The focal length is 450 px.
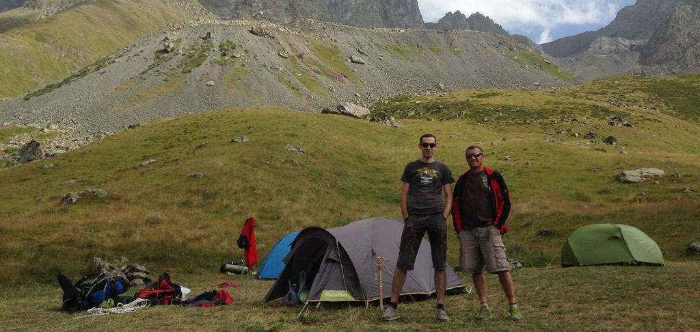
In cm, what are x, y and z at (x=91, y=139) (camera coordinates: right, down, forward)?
(-4229, -437, 7356)

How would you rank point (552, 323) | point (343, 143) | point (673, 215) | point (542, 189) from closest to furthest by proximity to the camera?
point (552, 323), point (673, 215), point (542, 189), point (343, 143)

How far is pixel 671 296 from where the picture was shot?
9.68m

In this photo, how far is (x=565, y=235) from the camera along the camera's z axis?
24234 mm

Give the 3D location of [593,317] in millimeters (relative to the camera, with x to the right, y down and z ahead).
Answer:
(4597, 2850, 8469)

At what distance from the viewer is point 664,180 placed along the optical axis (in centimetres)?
3366

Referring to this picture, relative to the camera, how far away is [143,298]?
13016mm

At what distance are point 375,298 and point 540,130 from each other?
7065cm

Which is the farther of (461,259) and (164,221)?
(164,221)

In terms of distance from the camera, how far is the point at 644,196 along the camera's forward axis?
30.8 m

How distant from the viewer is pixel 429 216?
966cm

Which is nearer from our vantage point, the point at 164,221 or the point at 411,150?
the point at 164,221

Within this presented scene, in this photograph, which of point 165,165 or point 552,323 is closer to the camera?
point 552,323

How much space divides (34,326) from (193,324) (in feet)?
12.6

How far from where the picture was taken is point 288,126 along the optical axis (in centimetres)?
5528

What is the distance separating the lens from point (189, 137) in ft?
181

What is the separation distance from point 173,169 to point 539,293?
3463 centimetres

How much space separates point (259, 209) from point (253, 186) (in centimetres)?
443

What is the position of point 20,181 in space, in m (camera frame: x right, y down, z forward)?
(-31.20, 1.49, 42.47)

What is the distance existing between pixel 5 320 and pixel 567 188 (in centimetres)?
3584

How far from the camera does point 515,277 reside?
15422 millimetres

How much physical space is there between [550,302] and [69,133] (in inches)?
3271

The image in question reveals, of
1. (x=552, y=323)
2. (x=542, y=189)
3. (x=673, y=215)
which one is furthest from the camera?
(x=542, y=189)
